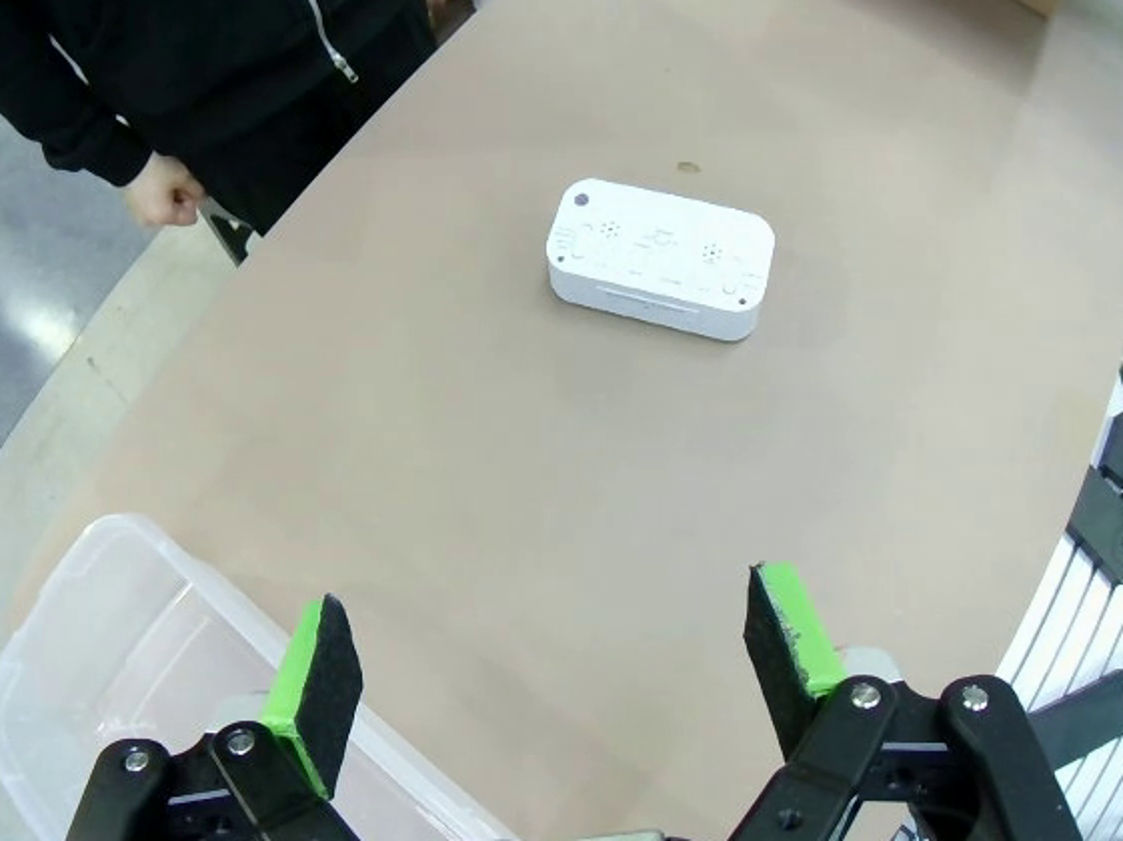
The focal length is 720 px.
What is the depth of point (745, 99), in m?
0.51
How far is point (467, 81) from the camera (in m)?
0.55
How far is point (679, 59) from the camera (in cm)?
52.7
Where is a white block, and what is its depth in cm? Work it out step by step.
Pixel: (661, 259)
Opposite edges: (549, 230), (768, 285)
Apparent size = sqrt((768 - 549)^2 + (285 - 230)^2) = 226 px
True size: about 13.8 cm
Distance from the camera = focal length * true size / apparent size = 720 * 13.8 / 226 = 44.0 cm
